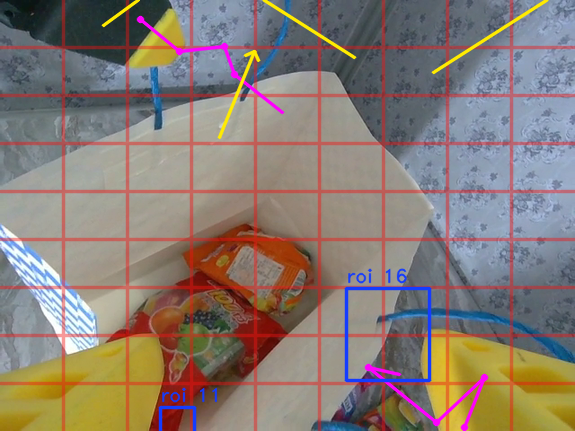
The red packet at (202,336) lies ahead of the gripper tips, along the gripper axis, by 0.19 m.
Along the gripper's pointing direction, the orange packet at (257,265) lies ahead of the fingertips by 0.30 m.
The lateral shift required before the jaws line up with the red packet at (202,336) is 0.09 m left.
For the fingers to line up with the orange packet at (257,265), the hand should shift 0.04 m left.
